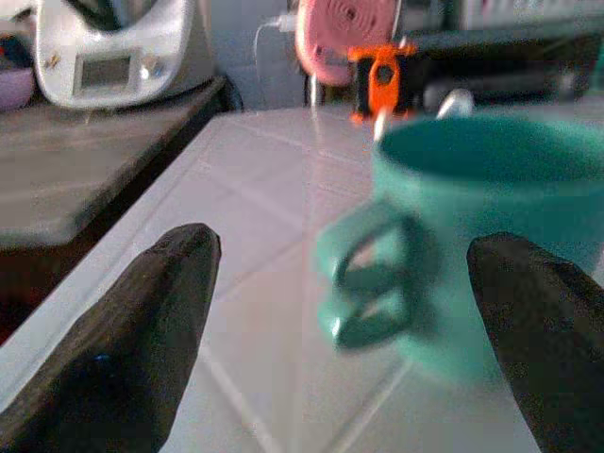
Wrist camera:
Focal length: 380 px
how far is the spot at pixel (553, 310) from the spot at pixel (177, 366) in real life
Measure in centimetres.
7.0 centimetres
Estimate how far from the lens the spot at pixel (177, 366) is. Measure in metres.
0.073 metres
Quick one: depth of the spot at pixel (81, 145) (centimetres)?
49.5 centimetres
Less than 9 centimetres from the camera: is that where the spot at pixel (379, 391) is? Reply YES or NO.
NO
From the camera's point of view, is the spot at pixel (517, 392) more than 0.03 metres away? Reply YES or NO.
YES
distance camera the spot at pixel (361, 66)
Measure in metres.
0.453 metres
